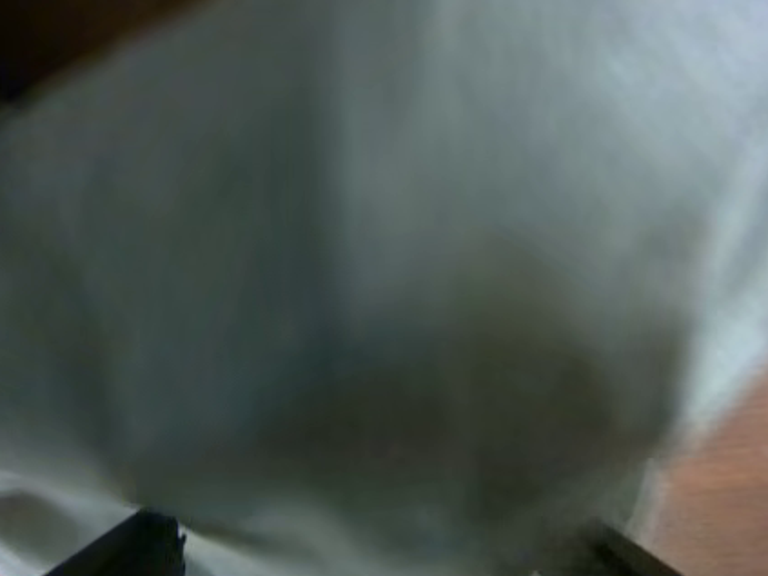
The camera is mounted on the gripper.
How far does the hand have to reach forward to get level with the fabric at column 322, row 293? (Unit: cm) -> around 5.3 centimeters
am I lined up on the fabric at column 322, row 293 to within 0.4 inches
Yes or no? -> no
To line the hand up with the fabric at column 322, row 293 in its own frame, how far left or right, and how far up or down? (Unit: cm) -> left by 1.0 centimeters, then up by 2.0 centimeters
